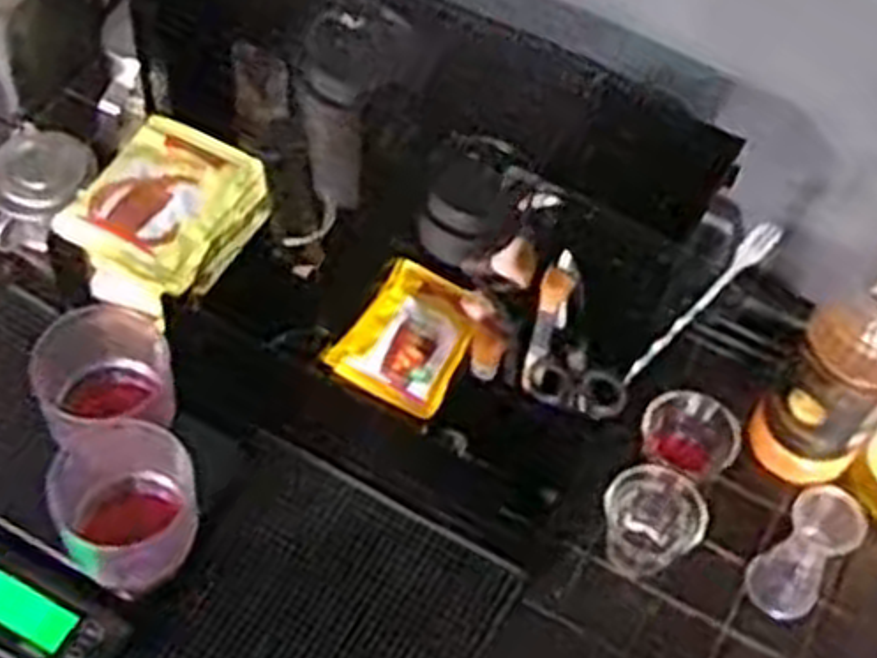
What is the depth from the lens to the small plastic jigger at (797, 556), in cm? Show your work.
Edge pixels: (848, 493), (760, 611)
Real span across the view ~ 9.4 cm
Span in pixels = sqrt((848 - 760)**2 + (611 - 493)**2) = 147 px
Focal length ~ 1290 px
Depth = focal length * real span / span in pixels = 1290 * 9.4 / 147 = 82.5 cm
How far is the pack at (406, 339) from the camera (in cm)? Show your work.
Edge pixels: (435, 272), (368, 395)
Real span across the view ~ 9.1 cm
Span in pixels = sqrt((435 - 368)**2 + (395 - 272)**2) = 140 px
Depth = focal length * real span / span in pixels = 1290 * 9.1 / 140 = 83.8 cm
